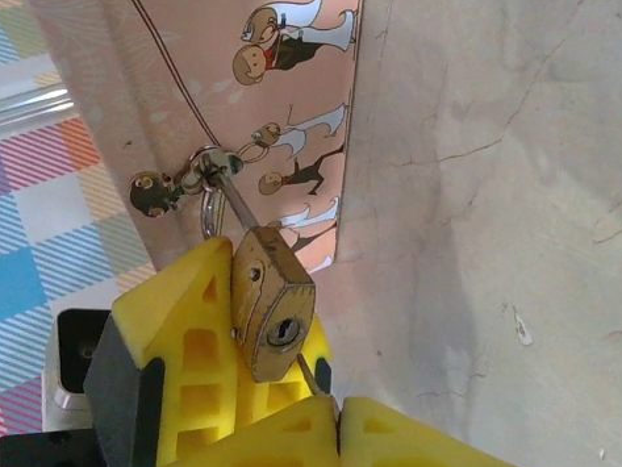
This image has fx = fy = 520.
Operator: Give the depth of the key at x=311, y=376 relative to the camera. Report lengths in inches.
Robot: 5.8 inches
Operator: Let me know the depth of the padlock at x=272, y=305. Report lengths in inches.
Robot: 4.8 inches
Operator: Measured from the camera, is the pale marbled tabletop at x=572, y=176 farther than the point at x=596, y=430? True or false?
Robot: false
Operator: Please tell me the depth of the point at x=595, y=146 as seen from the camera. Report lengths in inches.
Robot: 3.7 inches
